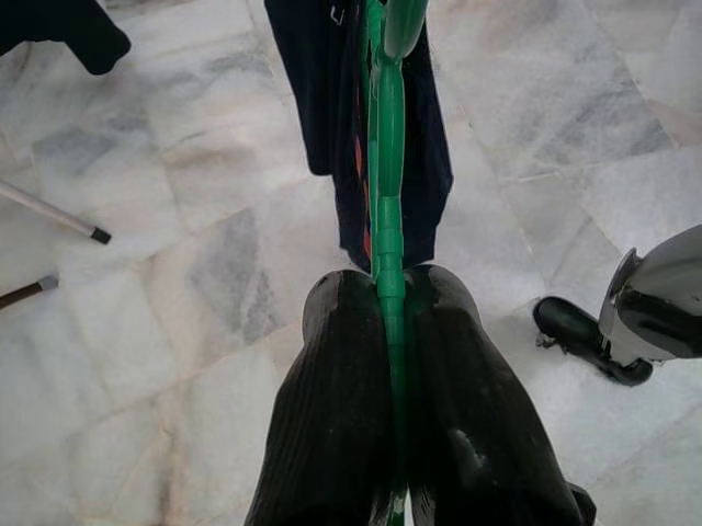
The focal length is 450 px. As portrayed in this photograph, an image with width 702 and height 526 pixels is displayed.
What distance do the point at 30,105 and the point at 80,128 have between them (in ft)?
0.468

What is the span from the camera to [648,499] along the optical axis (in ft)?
2.145

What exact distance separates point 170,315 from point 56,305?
9.40 inches

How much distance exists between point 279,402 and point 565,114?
0.915 meters

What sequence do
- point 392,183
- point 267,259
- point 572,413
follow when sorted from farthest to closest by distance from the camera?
point 267,259
point 572,413
point 392,183

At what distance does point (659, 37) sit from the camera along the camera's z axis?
0.849 meters

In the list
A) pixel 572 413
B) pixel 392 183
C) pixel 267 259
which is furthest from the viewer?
pixel 267 259

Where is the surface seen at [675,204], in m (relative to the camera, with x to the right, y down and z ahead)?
(0.556, -0.101, 0.761)

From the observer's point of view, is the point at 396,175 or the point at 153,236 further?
the point at 153,236

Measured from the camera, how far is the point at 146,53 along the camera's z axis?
95.5 centimetres

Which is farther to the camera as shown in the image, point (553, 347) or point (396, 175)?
point (553, 347)

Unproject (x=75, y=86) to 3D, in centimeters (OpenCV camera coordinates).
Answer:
(-61.2, -38.6, 95.5)

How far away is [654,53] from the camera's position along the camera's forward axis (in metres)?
0.842

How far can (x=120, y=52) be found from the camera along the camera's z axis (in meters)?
0.845

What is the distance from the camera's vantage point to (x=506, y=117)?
83.7 cm

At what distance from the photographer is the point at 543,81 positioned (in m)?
0.849

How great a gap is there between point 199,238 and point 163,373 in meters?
0.256

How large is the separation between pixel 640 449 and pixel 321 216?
25.30 inches

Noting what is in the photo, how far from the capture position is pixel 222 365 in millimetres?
784

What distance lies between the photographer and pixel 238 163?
2.868 ft

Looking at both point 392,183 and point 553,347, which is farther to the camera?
point 553,347

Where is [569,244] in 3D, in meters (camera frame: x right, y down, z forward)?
(0.371, -0.030, 0.761)

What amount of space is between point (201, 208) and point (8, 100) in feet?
1.773
